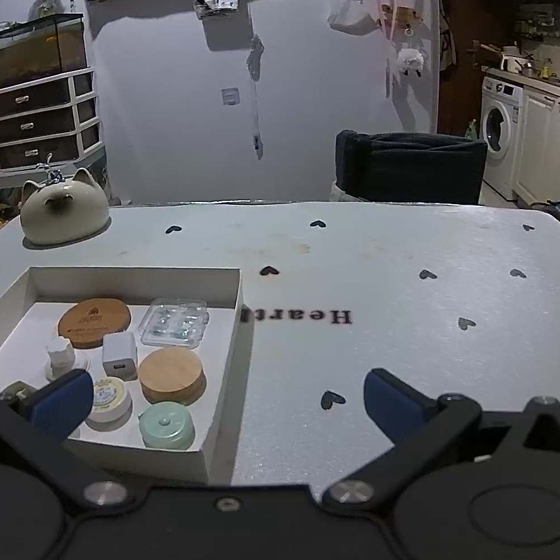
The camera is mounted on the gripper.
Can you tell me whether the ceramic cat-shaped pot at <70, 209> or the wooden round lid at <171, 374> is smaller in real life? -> The wooden round lid
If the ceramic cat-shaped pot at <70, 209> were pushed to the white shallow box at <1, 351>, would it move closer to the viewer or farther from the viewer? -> Closer
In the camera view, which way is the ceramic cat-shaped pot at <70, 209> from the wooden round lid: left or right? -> Left
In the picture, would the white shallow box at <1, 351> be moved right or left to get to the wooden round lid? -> Right
